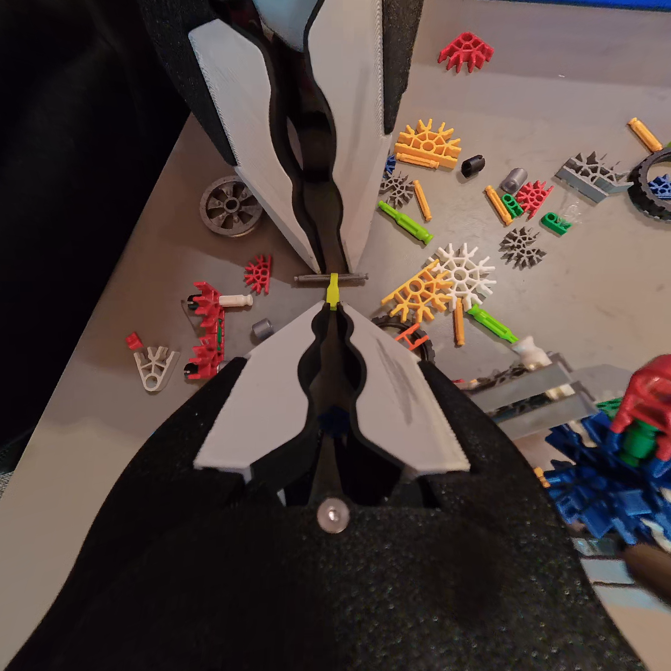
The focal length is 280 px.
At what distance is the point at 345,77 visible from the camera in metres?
0.10

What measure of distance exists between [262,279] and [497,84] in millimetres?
191

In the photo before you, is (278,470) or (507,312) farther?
(507,312)

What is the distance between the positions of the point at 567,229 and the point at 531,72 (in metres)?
0.11

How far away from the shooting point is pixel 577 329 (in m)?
0.15

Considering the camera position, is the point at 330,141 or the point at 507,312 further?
the point at 330,141

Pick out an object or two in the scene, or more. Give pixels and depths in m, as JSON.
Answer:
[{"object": "yellow-green clip", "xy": [332, 290], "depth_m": 0.151}, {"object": "counter", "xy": [544, 91], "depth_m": 0.175}, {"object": "grey rod", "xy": [350, 278], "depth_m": 0.156}]

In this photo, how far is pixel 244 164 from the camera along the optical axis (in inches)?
4.69

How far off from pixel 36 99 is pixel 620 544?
0.28m

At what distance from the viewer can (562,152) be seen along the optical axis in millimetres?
167

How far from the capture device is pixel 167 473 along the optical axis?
62 millimetres

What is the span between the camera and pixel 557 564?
0.05 m

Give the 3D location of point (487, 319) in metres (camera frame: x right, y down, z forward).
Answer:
(0.079, -0.008, 0.147)

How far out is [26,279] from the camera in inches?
5.34

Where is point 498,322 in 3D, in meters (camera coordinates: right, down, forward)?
(0.088, -0.007, 0.152)

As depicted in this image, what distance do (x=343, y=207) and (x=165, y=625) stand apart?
5.21 inches

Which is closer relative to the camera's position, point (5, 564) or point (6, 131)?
point (6, 131)

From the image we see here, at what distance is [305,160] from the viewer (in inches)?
6.73
